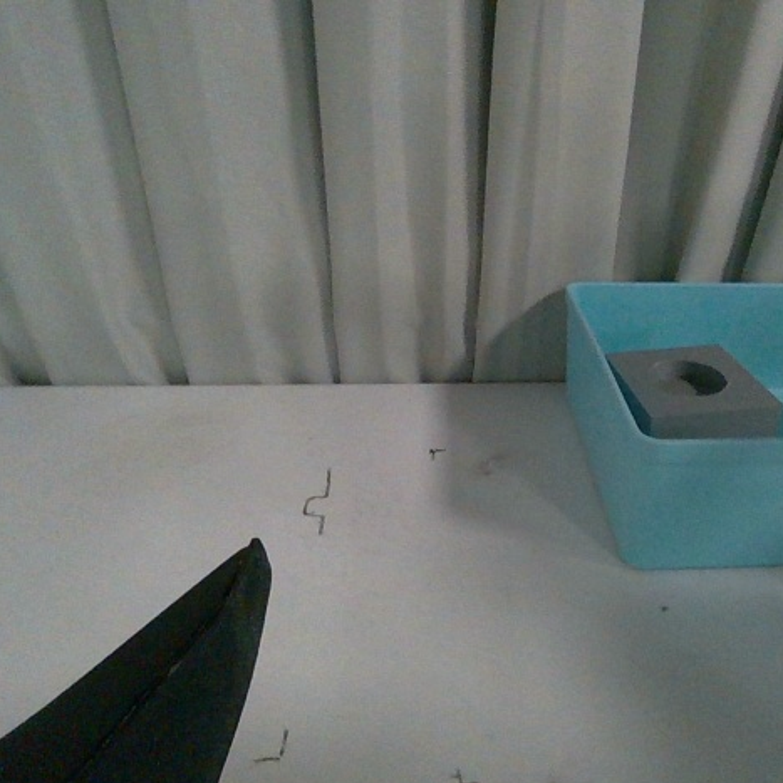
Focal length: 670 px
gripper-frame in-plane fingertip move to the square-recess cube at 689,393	14.4 cm to the right, then 14.8 cm down.
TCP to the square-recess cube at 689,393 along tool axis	32.5 cm.
